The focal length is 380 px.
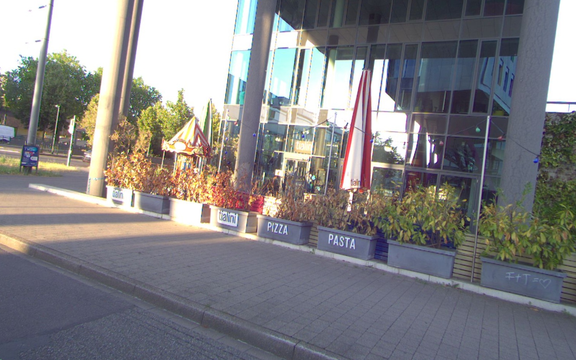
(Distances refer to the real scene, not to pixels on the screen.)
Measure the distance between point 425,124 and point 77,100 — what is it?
64.4m

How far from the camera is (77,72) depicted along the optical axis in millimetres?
67736

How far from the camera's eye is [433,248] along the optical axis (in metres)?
6.38

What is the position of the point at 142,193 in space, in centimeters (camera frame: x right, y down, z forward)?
(-354, 32, 918)

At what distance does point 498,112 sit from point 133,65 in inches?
520

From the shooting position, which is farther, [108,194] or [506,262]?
[108,194]

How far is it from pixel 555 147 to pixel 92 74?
82.8 meters

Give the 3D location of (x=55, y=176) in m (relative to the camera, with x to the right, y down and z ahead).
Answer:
(-10.82, -0.15, 17.53)

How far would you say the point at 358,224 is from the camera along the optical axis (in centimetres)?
701

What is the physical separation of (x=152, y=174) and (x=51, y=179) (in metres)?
9.52

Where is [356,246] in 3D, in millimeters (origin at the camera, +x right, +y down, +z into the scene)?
(1177, 1099, 6590)

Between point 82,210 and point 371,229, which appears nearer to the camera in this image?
point 371,229

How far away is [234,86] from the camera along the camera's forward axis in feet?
63.3

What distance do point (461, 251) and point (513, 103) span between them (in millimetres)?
3386

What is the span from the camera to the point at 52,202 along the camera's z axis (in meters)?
9.30

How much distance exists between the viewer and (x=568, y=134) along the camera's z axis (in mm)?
16548

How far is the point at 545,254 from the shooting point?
5.46 metres

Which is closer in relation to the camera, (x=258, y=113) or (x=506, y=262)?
(x=506, y=262)

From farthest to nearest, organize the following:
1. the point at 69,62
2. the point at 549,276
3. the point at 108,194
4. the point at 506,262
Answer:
the point at 69,62 → the point at 108,194 → the point at 506,262 → the point at 549,276

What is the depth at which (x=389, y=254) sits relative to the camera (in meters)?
6.81

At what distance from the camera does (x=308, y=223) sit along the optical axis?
24.5 ft

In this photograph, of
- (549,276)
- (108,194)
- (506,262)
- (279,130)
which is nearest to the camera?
(549,276)

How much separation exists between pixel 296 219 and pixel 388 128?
9.25m
